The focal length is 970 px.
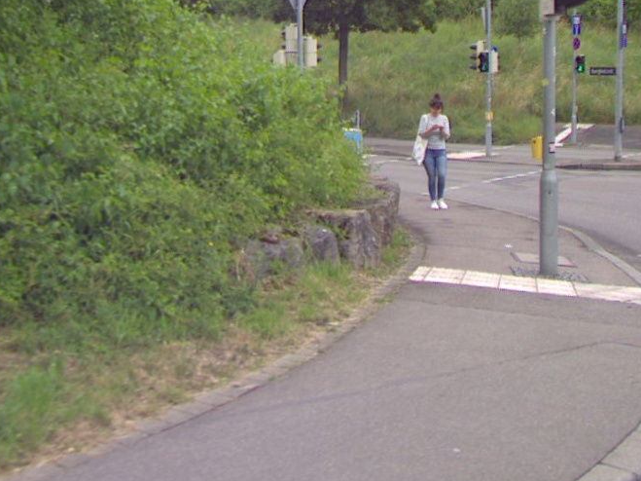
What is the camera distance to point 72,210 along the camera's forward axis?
5.65m

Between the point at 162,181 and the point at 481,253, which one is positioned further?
the point at 481,253

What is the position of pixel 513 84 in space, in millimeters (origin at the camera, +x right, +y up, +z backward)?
(7848, 6267, -40777)

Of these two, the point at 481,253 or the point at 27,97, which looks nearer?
the point at 27,97

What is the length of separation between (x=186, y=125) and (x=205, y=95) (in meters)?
0.53

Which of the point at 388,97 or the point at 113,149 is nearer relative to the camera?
the point at 113,149

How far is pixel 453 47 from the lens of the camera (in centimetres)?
4794

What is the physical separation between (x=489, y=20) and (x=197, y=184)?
21.3 metres

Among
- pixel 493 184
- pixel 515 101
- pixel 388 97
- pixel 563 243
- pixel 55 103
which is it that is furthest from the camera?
pixel 388 97

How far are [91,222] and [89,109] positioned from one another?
1.18 metres

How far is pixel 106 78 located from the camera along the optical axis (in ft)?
23.4

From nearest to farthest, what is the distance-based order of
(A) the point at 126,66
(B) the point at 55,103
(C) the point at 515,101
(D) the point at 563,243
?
(B) the point at 55,103 < (A) the point at 126,66 < (D) the point at 563,243 < (C) the point at 515,101

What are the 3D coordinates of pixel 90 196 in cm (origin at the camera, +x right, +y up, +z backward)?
(-137, 24, -564)

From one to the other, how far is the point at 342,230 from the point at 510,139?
25.9m

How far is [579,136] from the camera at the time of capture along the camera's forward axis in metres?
33.2

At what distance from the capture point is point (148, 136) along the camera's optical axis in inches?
269

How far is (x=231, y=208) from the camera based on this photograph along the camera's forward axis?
23.3 feet

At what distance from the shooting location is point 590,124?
3384cm

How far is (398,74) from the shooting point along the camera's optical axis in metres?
44.5

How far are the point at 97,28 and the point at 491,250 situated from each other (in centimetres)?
456

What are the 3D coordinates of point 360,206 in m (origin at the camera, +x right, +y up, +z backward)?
(0.32, 0.28, -8.38)

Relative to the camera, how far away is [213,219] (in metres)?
6.65

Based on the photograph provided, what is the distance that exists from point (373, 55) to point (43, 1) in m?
40.8
